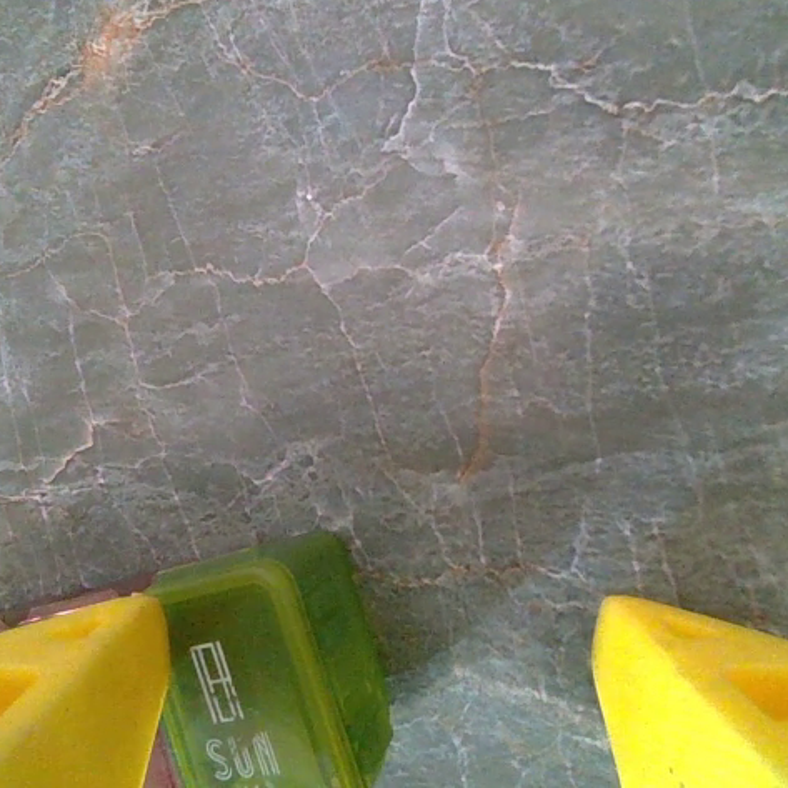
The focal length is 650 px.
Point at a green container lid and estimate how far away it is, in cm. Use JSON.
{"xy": [277, 703], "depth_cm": 8.9}
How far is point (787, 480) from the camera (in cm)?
8.4
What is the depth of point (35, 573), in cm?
14.0
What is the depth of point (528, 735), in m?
0.100
